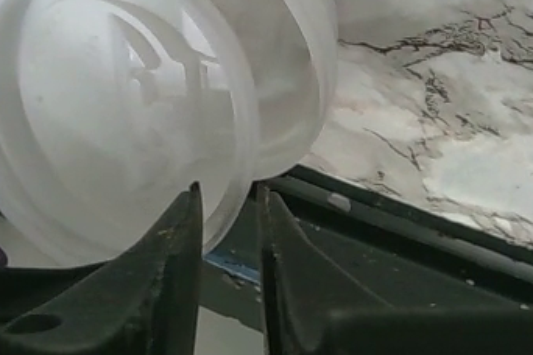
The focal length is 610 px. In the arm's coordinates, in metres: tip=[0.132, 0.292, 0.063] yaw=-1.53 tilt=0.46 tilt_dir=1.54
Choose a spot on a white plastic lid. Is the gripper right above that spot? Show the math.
White plastic lid: pixel (100, 77)
Where the gripper would land: (246, 174)
Gap right in the image ≈ -0.047 m
Gap up in the image ≈ 0.008 m
Image right, in the arm's axes = (cos(yaw), sin(yaw)) = (cos(-1.53), sin(-1.53)) = (0.041, -0.999)
Image up, in the arm's axes = (-sin(yaw), cos(yaw)) = (0.999, 0.041)
Move = gap right * image right + gap up * image up = -0.047 * (0.041, -0.999) + 0.008 * (0.999, 0.041) = (0.006, 0.047) m
Goal = tip + move = (0.132, 0.292) + (0.006, 0.047) = (0.138, 0.339) m
Length of the move = sqrt(0.006^2 + 0.047^2) = 0.047 m
Lined up (within 0.02 m)? 0.047 >= 0.02, so no
